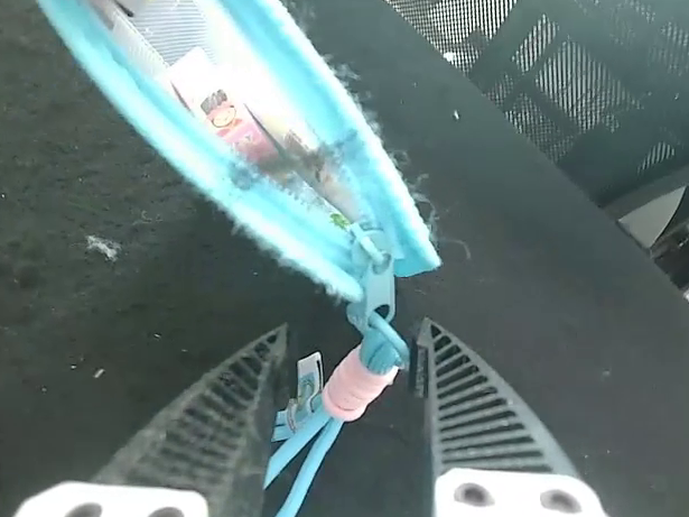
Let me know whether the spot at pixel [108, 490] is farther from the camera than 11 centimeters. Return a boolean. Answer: false
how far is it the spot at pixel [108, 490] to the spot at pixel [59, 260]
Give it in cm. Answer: 18.1
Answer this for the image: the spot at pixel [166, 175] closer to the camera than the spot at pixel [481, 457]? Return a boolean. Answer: false
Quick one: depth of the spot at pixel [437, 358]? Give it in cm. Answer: 11.3
